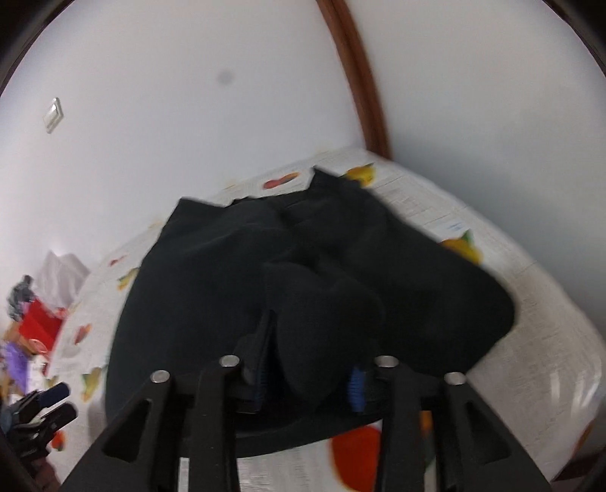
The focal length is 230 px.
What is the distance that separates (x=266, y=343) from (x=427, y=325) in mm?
125

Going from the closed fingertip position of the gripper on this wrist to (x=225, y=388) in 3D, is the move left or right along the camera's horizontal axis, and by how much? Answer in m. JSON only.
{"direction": "left", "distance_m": 0.028}

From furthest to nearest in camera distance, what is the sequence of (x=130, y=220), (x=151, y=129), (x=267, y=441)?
(x=130, y=220) > (x=151, y=129) > (x=267, y=441)

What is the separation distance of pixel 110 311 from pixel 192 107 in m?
0.47

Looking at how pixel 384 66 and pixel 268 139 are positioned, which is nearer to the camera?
pixel 384 66

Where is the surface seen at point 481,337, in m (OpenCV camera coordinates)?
(0.129, 0.061, 0.130)

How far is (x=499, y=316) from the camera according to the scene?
13.4cm

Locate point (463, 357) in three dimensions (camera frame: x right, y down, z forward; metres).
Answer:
(0.110, 0.072, 0.126)

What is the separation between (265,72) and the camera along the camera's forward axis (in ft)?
1.33

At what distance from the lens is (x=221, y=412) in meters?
0.05

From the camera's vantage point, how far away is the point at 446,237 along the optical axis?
22.3cm

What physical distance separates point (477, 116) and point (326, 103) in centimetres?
36.2

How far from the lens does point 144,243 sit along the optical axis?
0.48m

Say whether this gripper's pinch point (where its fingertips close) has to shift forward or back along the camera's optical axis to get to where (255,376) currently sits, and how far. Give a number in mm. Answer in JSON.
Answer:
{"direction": "back", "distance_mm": 57}

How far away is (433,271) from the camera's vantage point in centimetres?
18.3

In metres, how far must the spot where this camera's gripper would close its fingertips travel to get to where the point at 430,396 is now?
0.08

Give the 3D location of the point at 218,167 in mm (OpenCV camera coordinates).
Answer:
(-215, -211, 509)

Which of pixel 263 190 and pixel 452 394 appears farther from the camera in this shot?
pixel 263 190

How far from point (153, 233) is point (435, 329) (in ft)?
1.99

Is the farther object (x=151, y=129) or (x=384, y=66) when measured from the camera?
(x=151, y=129)

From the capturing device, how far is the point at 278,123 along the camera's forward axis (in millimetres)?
488

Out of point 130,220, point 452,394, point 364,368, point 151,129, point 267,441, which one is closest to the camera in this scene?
point 452,394

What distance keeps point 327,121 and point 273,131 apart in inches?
5.29

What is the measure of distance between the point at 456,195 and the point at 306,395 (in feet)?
1.44

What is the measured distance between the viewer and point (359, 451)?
0.348ft

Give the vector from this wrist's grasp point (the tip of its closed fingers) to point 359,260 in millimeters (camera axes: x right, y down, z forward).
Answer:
(44, -31, 73)

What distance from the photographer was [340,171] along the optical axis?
0.42m
